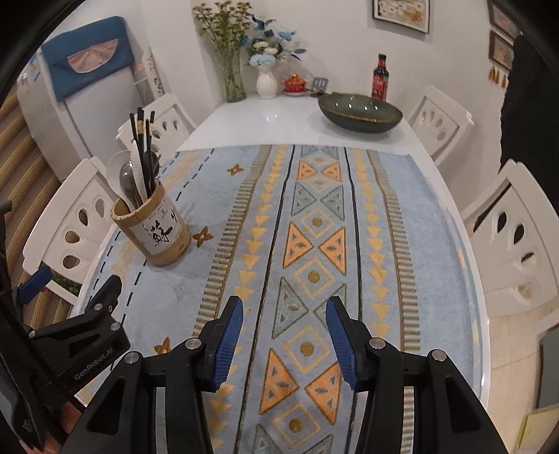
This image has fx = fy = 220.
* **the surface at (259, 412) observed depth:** 199 millimetres.
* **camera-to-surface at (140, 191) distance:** 240 millimetres.
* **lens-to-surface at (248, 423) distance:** 190 millimetres.
